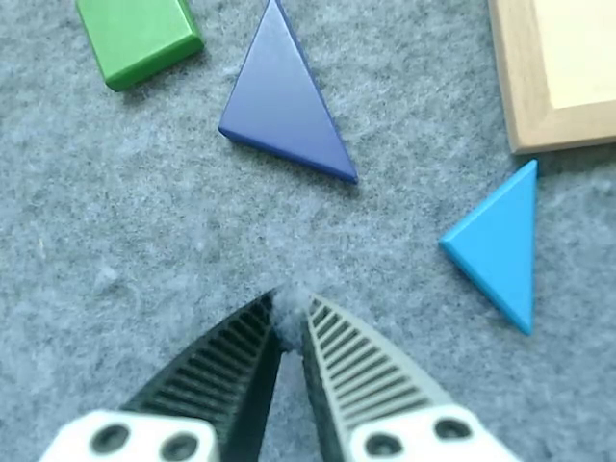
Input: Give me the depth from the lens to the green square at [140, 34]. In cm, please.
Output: Around 14.2 cm.
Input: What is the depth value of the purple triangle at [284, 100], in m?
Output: Maybe 0.131 m.
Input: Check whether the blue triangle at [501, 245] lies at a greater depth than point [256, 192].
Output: No.
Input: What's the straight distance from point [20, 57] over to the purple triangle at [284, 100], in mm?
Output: Somewhere around 105 mm.
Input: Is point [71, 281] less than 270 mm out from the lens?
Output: Yes.
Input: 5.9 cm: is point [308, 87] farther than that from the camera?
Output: Yes.
